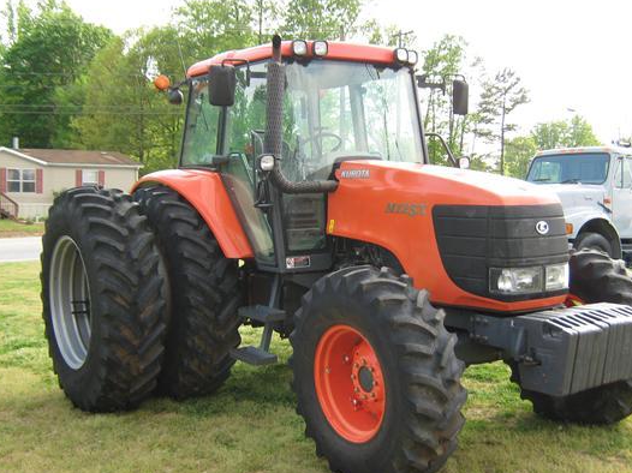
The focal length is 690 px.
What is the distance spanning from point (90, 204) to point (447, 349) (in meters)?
2.99

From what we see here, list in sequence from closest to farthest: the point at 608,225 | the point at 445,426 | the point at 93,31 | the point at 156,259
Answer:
the point at 445,426, the point at 156,259, the point at 608,225, the point at 93,31

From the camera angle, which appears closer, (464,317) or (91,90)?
(464,317)

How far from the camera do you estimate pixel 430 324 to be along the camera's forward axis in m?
3.49

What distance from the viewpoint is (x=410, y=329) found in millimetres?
3449

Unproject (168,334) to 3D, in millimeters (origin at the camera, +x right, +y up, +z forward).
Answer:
(-1088, -725, 5113)

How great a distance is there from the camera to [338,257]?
487 centimetres

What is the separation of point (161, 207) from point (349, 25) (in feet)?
78.5

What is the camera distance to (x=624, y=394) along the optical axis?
432 centimetres

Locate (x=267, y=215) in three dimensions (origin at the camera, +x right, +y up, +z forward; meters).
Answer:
(-0.34, 0.15, 4.85)

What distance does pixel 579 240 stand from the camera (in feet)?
33.1

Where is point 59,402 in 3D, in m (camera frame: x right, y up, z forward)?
(-2.00, -1.30, 5.41)

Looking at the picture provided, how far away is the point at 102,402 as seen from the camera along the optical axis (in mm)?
4989

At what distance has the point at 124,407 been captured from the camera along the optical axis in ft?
16.6

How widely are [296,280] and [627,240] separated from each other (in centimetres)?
882

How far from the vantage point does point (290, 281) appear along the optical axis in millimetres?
4934

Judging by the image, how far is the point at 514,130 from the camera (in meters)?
36.0

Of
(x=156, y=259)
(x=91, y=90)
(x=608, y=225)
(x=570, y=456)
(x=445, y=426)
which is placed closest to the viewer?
(x=445, y=426)

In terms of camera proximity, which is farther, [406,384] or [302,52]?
[302,52]

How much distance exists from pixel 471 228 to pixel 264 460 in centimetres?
185

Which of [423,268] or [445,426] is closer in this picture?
[445,426]

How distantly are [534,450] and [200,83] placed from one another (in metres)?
3.81

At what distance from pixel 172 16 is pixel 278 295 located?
30506mm
